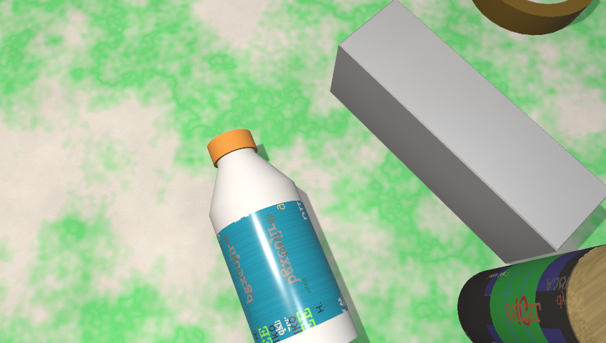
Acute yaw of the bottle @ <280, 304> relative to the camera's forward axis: 27°
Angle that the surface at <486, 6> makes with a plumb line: 0°
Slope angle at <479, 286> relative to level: 90°
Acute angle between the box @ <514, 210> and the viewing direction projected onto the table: 48°
